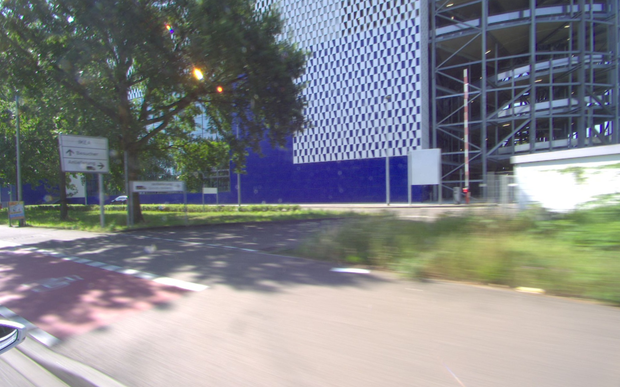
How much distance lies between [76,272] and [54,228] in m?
10.2

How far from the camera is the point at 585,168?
30.2 feet

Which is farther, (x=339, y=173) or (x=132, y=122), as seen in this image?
(x=339, y=173)

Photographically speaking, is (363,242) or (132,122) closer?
(363,242)

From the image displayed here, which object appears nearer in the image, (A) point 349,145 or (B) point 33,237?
(B) point 33,237

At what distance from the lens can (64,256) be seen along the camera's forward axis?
801cm

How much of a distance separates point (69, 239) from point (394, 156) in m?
28.5

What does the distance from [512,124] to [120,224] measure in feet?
125

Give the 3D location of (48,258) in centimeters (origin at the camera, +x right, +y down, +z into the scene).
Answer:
(-637, 152, 791)

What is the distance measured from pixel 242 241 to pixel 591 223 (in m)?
8.19

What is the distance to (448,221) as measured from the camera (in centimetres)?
767

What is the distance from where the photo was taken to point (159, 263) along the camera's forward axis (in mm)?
6872

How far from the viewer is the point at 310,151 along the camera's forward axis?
38.1 meters

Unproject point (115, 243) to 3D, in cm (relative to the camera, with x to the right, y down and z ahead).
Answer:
(-572, 143, 956)

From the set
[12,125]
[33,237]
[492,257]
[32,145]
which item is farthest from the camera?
[32,145]

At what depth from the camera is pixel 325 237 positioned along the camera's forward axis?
7.17 metres

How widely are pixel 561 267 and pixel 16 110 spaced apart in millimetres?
28575

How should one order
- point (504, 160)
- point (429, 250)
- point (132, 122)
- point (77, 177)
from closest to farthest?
point (429, 250)
point (132, 122)
point (77, 177)
point (504, 160)

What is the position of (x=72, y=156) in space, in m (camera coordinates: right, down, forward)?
(-9.12, -1.34, 12.56)

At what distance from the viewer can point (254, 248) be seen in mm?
8095

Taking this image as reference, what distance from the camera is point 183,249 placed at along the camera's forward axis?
26.9ft

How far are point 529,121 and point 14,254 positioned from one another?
39.1 m

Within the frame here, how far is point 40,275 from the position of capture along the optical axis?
624 cm
